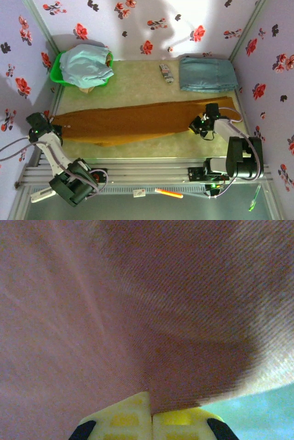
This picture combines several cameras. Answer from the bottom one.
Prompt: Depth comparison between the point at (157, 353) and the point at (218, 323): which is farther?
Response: The point at (157, 353).

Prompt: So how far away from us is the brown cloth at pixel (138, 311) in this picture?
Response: Roughly 8.6 centimeters.

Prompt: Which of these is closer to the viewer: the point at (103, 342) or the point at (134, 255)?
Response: The point at (134, 255).

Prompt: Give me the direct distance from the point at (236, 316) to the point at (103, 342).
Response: Roughly 8.1 centimeters.

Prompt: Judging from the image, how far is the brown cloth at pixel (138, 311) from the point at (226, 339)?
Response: Roughly 4.1 centimeters.

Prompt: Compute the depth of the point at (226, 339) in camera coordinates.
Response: Roughly 6.8 centimeters.

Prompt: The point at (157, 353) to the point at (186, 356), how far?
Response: Roughly 1.5 centimeters.

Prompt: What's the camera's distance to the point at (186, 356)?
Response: Roughly 7.9 centimeters.

